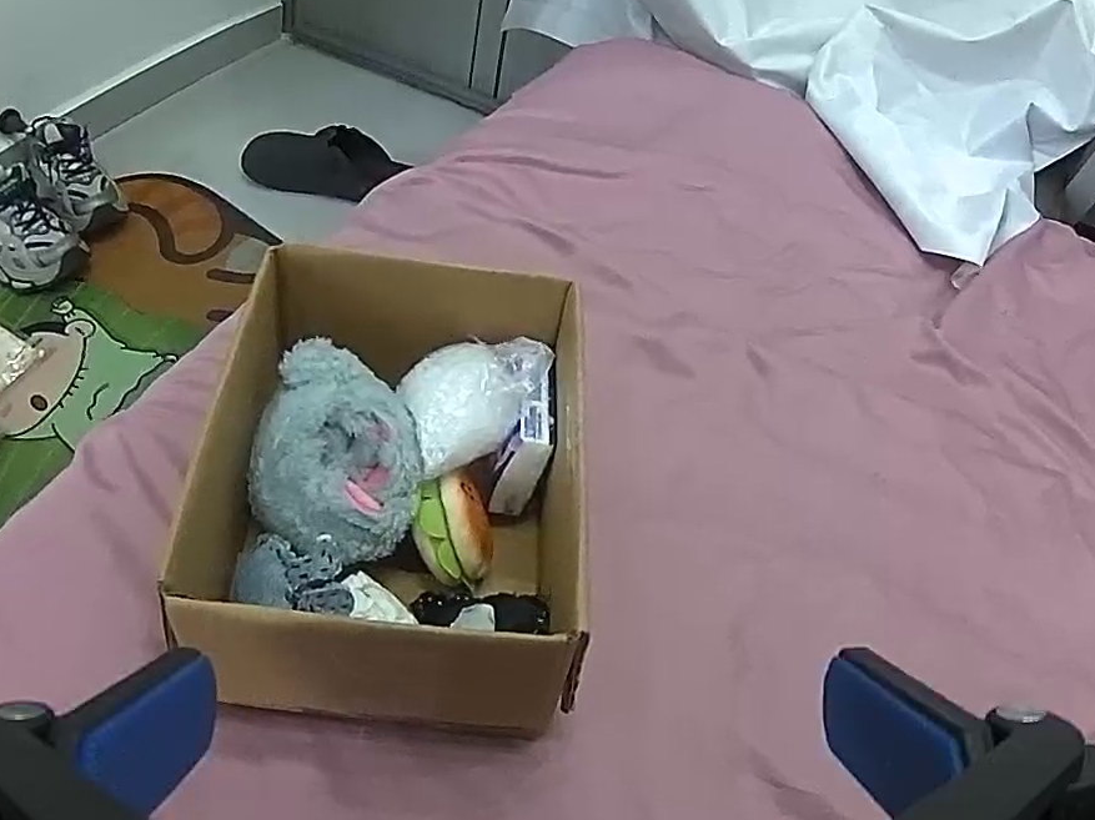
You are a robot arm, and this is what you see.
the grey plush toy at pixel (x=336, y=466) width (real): 0.077 m
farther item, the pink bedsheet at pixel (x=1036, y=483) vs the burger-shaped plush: the pink bedsheet
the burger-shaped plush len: 0.051 m
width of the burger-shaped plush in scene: 0.035 m
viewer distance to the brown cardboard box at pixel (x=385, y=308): 0.463 m
